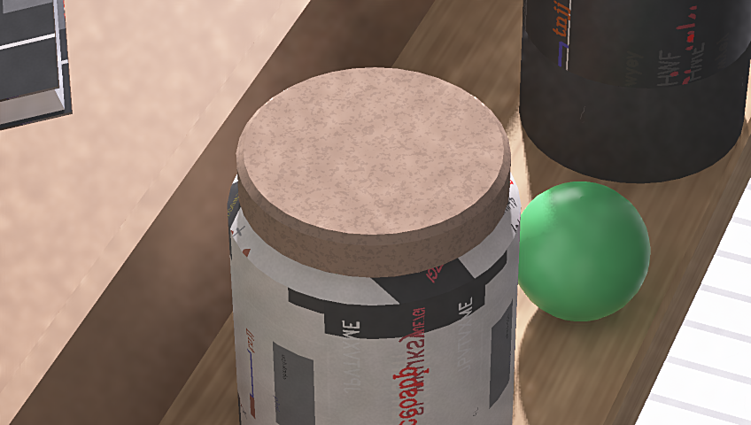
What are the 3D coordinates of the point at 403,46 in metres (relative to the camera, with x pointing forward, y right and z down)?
(0.920, 0.010, -0.058)

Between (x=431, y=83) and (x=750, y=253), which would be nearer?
(x=431, y=83)

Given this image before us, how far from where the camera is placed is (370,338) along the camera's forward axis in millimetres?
693

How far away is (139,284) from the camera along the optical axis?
74.2 cm

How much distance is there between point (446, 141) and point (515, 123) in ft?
0.62

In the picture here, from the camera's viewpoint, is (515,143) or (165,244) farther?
(515,143)

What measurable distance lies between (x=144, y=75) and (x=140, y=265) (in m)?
0.18

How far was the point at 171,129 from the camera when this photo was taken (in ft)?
2.90

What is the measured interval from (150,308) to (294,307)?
7.4cm

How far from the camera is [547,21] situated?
0.84m

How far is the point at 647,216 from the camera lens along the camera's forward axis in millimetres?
854

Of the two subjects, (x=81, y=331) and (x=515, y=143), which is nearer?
(x=81, y=331)

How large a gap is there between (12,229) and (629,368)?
0.665 ft

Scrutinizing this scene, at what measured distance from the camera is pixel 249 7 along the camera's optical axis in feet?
3.07

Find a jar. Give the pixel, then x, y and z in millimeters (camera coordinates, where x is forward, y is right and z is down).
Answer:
(375, 255), at (678, 0, 11)

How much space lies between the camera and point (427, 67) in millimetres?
913

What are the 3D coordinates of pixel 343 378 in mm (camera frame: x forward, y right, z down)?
(704, -9, 44)

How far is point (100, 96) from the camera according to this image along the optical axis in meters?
0.90
